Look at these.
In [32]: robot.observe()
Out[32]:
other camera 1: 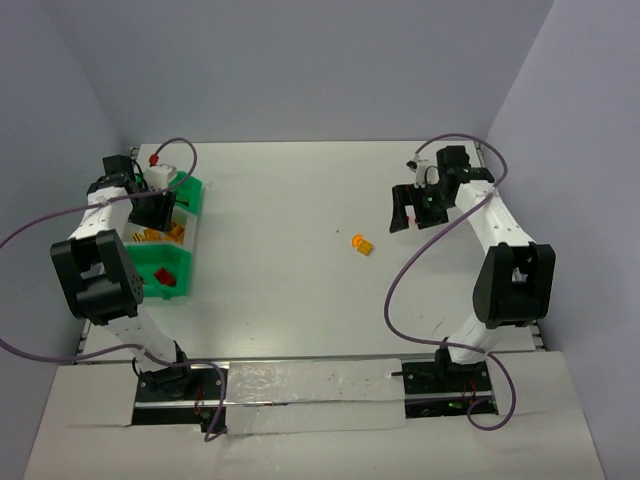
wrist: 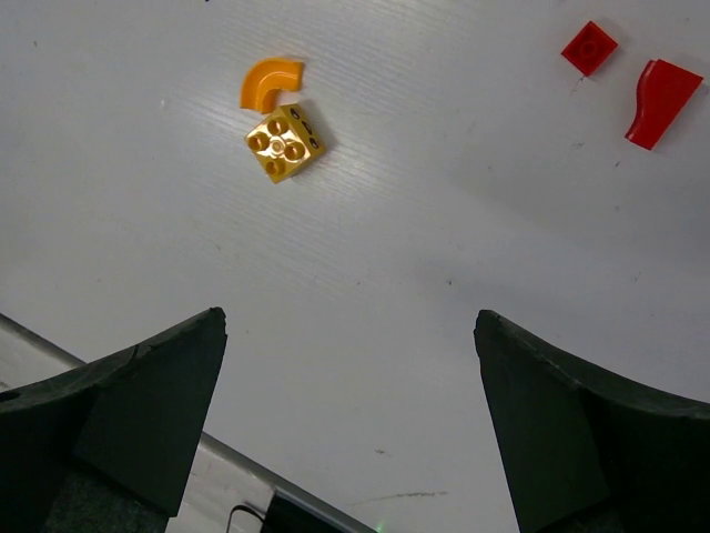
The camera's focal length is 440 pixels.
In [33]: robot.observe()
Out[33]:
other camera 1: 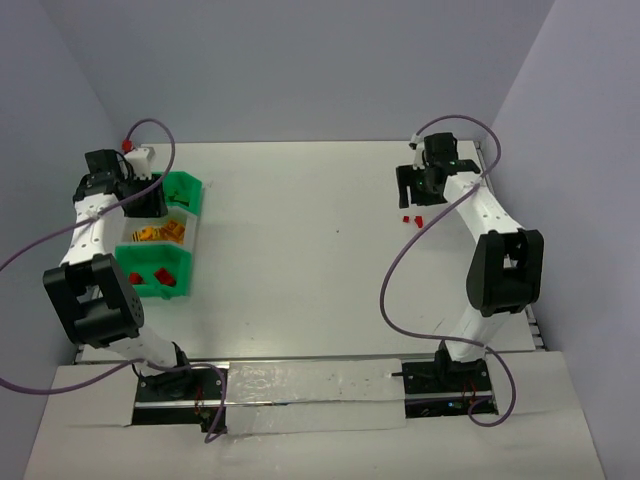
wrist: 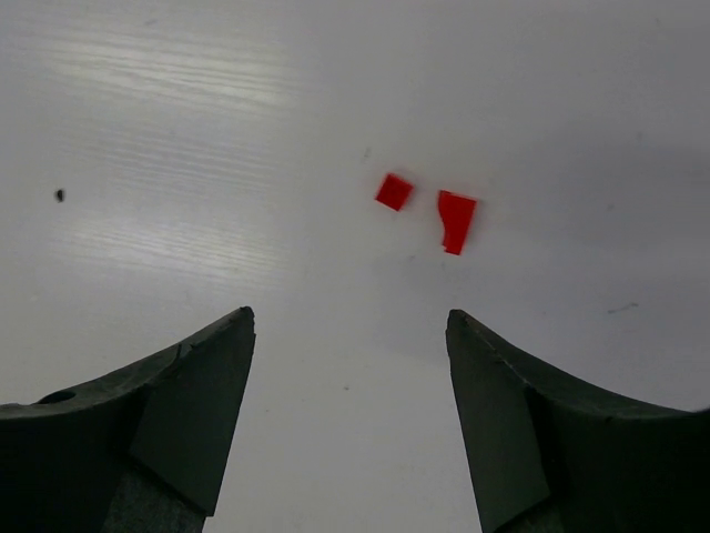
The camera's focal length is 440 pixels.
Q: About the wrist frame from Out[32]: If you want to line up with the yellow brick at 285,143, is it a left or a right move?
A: left
